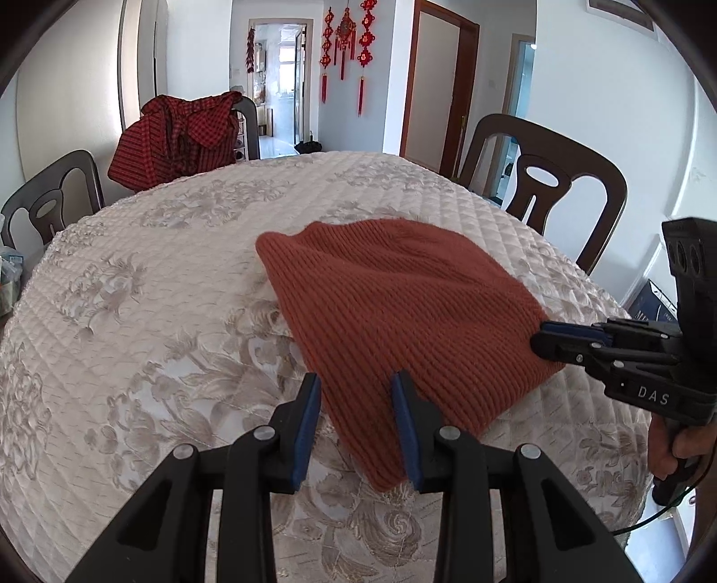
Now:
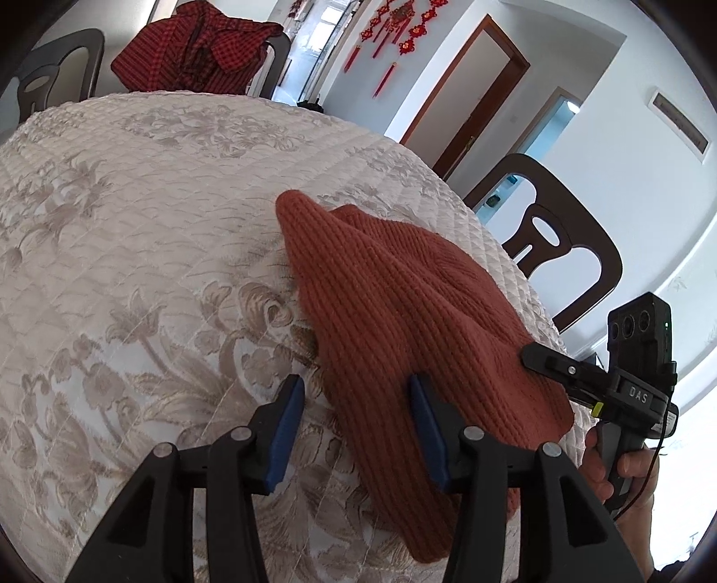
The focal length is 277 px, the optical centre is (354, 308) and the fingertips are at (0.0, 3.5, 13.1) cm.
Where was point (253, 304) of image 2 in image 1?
[259, 314]
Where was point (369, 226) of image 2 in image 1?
[332, 233]
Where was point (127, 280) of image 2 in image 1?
[174, 324]
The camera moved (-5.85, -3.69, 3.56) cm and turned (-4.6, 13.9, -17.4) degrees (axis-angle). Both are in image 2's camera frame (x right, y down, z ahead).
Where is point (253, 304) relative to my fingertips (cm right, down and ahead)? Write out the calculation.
Match in image 1: (259, 314)
Lens distortion: small
Without the rotation = (259, 314) rotated by (4.6, -13.9, 17.4) degrees = (182, 248)
Parallax in x = 182 - 253 = -71 px
Pixels from centre = 182 - 354 = -172 px
Depth = (focal length * move right - pixels from centre * move ahead) / parallax = (277 * (-5.85) - (-172) * 3.56) / (-71) = (-1620.45 - (-612.32)) / (-71) = -1008.13 / (-71) = 14.2 cm
Right of the camera ~ -5.4 cm
Down from the camera ~ -0.2 cm
From the fingertips = (right, down, depth) - fingertips = (-5.4, -0.2, 14.2) - (0.0, 3.5, 13.1) = (-5.4, -3.7, 1.1) cm
Between the fingers? no
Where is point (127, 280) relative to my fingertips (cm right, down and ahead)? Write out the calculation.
Match in image 1: (174, 324)
Lens distortion: too large to triangulate
Depth by eye ~ 11.2 cm
Right of the camera ~ -12.2 cm
Down from the camera ~ -1.5 cm
From the fingertips = (right, down, depth) - fingertips = (-12.2, -1.5, 11.2) - (0.0, 3.5, 13.1) = (-12.2, -5.0, -1.9) cm
Between the fingers? no
